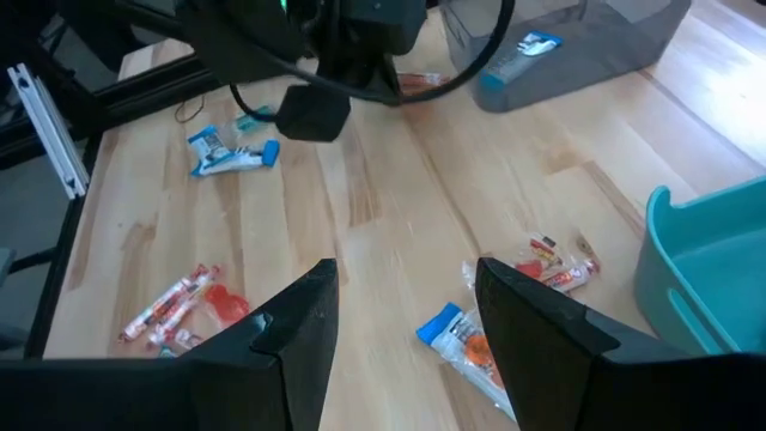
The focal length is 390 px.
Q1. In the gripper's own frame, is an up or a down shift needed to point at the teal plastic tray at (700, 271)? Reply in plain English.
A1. Move down.

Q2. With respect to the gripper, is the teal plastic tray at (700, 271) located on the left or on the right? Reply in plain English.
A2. Right.

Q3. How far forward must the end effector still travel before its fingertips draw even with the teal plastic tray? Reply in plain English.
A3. Approx. 12.1 cm.

